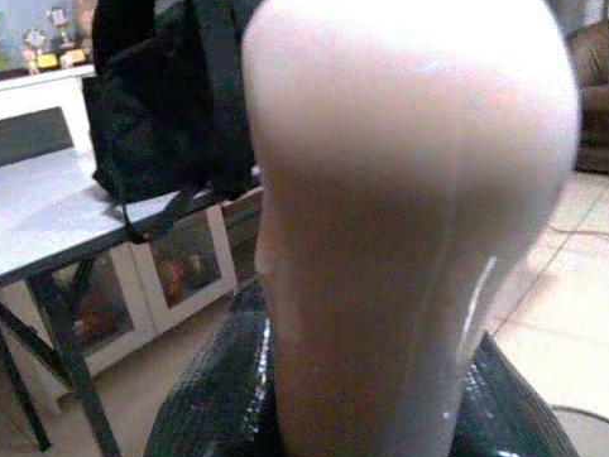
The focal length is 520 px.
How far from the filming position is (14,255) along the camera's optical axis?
22.93 inches

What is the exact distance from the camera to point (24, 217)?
717 mm

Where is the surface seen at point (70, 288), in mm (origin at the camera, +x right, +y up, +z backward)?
(-343, -88, -736)

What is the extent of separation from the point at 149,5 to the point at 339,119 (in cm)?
66.4

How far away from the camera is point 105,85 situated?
672 mm

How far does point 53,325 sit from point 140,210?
18.2 centimetres

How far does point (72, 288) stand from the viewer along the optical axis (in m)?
0.74

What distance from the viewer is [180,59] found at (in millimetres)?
629

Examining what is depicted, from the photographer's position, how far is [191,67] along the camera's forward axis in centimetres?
63.1

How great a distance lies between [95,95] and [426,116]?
70.9 cm

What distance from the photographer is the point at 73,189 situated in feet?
2.67

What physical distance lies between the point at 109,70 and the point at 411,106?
69.5cm

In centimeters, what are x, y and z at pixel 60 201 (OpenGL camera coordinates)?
(-36.9, 4.1, -76.5)

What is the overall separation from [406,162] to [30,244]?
0.65 metres

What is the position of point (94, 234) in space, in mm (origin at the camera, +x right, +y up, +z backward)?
(-255, -7, -612)

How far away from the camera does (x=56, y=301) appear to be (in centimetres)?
63.0

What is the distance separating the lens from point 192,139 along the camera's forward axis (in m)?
0.69
